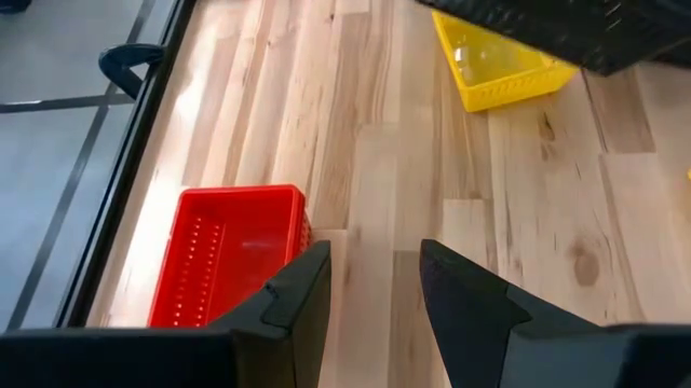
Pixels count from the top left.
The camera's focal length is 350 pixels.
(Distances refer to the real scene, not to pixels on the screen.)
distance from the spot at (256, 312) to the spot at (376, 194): 29 cm
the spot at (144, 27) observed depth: 215 cm
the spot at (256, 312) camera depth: 6 cm
